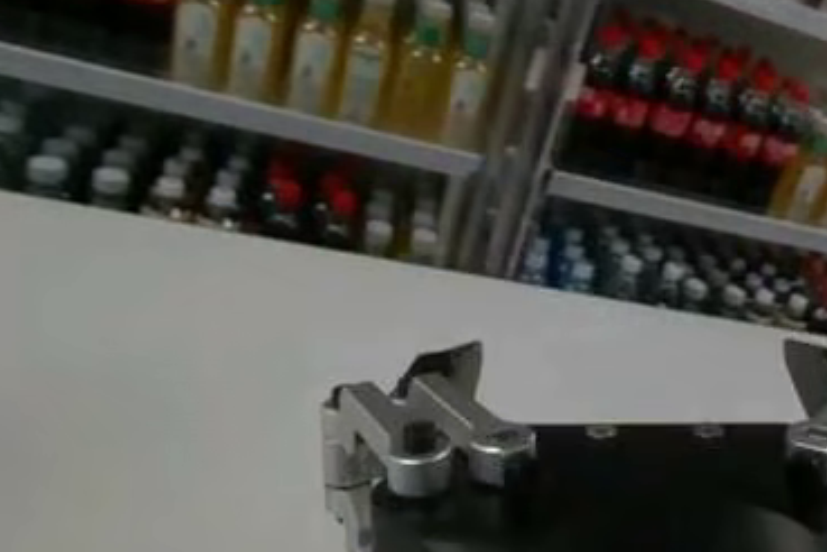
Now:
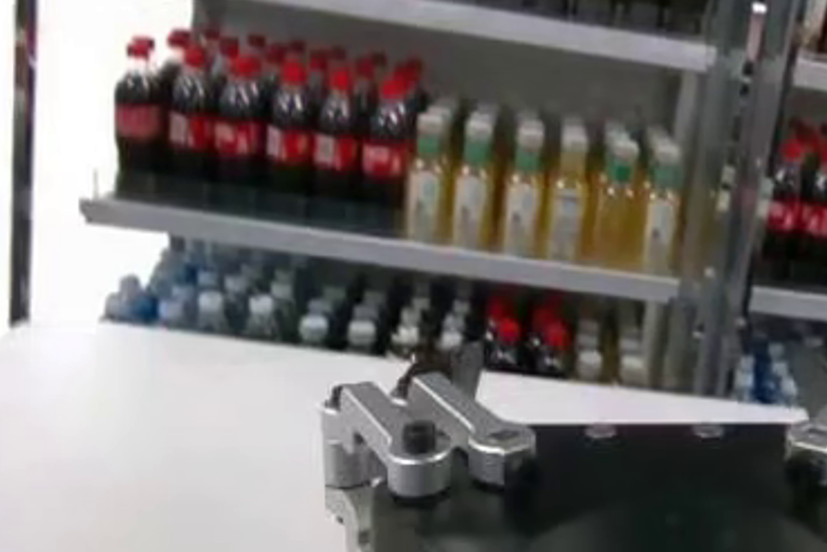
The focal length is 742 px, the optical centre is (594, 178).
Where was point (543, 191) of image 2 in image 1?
[340, 45]
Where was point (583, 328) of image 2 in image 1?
[376, 198]
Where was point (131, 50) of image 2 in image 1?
out of view
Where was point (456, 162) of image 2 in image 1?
out of view
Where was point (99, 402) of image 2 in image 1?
out of view
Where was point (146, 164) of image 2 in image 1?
out of view
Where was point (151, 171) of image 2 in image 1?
out of view
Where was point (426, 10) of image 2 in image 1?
out of view
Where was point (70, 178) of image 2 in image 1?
out of view
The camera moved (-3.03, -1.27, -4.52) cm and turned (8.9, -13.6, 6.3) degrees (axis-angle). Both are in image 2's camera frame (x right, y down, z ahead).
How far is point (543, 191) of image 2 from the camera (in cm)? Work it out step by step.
Same point in image 1: (340, 45)
Lens distortion: small
Corrected for the turn = (340, 45) rotated by (-8.9, 13.6, -6.3) degrees = (521, 183)
Shift in x = 521 - 543 = -22 px
Pixels from centre = 521 - 594 = -73 px
Depth = (focal length · move right - pixels from centre · move ahead) / shift = (742 · (-3.03) - (-73) · (-4.52)) / (-22) = (-2248.26 - 329.96) / (-22) = -2578.22 / (-22) = 117.2 cm
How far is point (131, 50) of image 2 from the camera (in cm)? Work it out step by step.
Same point in image 1: out of view, so can't triangulate
Estimated depth ≈ 107.6 cm
